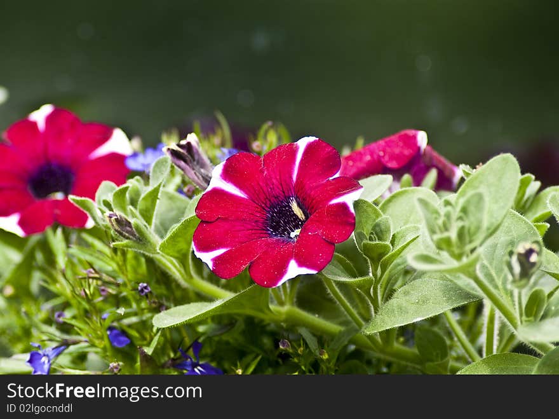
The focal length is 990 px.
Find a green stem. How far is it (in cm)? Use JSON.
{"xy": [490, 331], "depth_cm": 37.0}
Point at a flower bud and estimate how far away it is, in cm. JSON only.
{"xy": [191, 160], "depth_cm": 37.0}
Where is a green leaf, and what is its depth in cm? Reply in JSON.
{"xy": [219, 306], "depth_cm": 33.7}
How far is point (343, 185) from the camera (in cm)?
32.8
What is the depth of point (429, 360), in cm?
37.6
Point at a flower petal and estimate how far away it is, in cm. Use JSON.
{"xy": [383, 154], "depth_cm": 40.6}
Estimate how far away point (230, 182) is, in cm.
34.0
